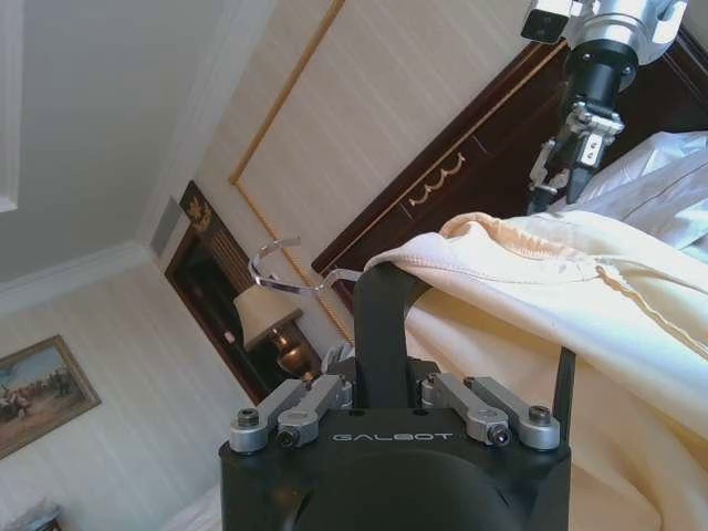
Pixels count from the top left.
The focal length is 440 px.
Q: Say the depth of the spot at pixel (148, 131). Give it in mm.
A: 2794 mm
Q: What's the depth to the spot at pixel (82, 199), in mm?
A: 2954 mm
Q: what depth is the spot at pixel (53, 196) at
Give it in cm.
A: 273.2 cm
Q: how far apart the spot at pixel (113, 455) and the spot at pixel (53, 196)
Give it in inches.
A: 72.4 in
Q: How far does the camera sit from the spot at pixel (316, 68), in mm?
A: 2178 mm
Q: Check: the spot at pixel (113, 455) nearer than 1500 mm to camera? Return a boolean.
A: false
